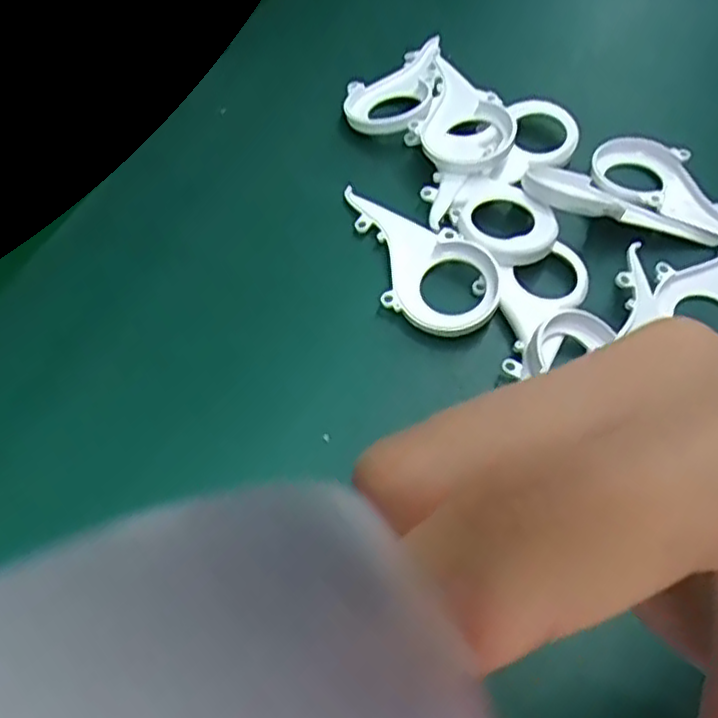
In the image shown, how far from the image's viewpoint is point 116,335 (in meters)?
0.29

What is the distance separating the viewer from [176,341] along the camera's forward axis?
0.971ft

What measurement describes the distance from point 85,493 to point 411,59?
290 mm

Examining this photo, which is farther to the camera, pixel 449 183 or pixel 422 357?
pixel 449 183

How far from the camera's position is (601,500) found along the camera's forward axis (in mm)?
83

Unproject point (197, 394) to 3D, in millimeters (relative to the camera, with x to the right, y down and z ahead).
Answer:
(-63, 14, 283)

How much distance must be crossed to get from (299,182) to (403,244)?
6.8 centimetres

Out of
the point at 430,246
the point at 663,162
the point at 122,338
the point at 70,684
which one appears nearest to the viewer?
the point at 70,684

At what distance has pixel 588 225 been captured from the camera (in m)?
0.34

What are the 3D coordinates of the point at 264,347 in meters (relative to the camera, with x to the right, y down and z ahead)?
(-0.039, -0.005, 0.300)

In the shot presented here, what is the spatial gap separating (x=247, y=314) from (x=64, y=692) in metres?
0.16

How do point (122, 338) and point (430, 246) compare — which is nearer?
point (122, 338)

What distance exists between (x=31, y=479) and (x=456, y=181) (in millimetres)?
223

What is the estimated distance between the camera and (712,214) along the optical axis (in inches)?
13.68

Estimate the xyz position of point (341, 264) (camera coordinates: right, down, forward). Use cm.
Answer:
(-0.8, -4.3, 32.5)

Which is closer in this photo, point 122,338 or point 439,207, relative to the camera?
point 122,338

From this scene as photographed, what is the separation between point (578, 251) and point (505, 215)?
0.04 m

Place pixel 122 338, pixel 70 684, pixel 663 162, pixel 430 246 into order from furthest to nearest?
pixel 663 162, pixel 430 246, pixel 122 338, pixel 70 684

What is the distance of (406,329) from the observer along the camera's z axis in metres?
0.31

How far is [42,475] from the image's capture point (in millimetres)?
260

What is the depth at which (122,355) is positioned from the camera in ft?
0.94

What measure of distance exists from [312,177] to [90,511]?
0.624 feet

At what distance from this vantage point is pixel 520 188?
34.1 cm
